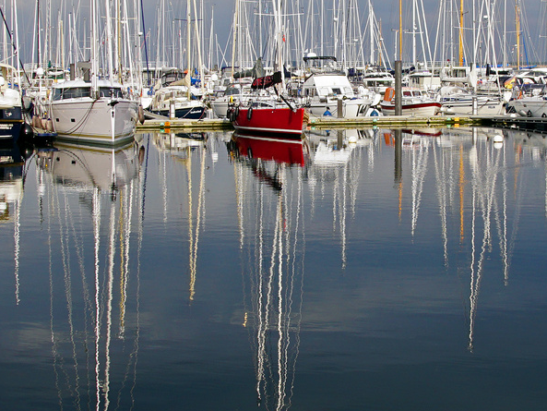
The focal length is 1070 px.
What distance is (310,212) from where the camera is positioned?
2387 cm

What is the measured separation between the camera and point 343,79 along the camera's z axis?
65.7 metres

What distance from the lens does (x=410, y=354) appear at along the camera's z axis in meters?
12.0

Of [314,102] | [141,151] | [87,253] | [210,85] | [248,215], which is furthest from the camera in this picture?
[210,85]

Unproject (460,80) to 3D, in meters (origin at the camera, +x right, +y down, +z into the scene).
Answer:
(13.57, -8.99, 76.42)

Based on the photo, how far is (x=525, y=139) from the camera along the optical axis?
4873cm

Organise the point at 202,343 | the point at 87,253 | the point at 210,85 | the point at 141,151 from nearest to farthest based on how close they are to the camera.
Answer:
the point at 202,343
the point at 87,253
the point at 141,151
the point at 210,85

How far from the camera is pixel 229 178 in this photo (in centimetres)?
3178

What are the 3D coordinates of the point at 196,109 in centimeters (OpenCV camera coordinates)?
(-408, -518, 5795)

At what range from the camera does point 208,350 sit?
12.4 metres

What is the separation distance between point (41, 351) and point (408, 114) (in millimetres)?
51034

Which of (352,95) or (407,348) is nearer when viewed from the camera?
(407,348)

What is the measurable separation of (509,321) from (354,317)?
6.47 ft

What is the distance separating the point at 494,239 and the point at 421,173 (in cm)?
1305

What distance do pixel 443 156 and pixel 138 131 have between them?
788 inches

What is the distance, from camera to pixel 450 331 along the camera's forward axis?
42.7ft

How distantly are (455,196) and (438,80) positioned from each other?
169 ft

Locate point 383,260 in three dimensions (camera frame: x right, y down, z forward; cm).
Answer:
(185, 91, 1792)

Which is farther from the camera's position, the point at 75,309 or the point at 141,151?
the point at 141,151

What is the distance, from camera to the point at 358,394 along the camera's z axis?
34.7 feet

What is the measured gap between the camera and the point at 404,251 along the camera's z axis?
61.6 feet

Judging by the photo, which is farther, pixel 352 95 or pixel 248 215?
pixel 352 95

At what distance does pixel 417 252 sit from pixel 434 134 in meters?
35.0
